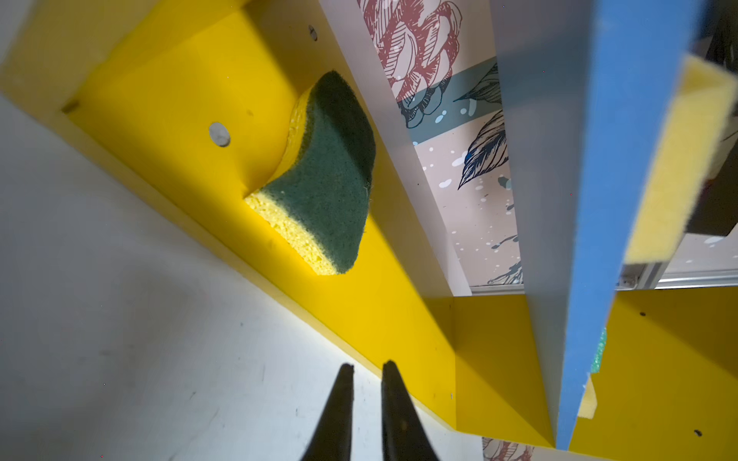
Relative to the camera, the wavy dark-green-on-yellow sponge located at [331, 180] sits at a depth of 14 centimeters.
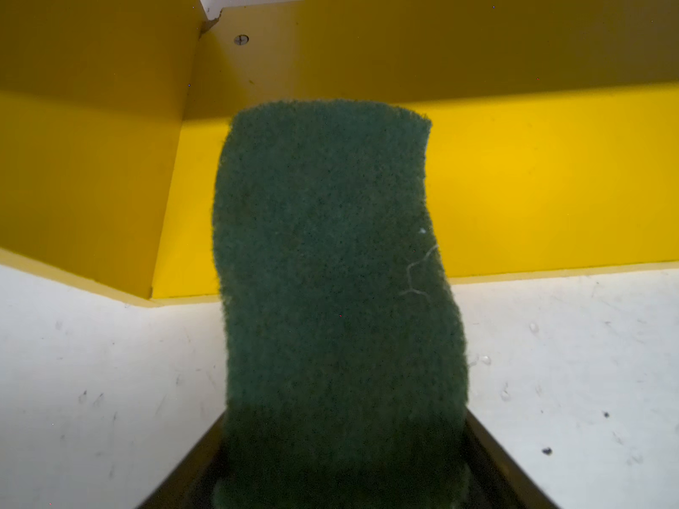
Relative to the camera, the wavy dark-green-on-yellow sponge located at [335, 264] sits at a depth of 8 centimeters.
